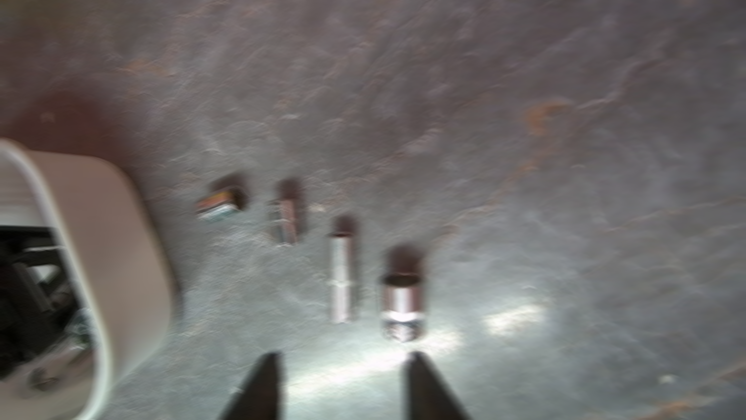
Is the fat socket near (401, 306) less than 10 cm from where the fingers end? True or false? true
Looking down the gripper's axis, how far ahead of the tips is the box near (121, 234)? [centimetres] I'd say 10.1 cm.
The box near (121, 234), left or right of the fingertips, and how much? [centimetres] 14.0 cm left, roughly.
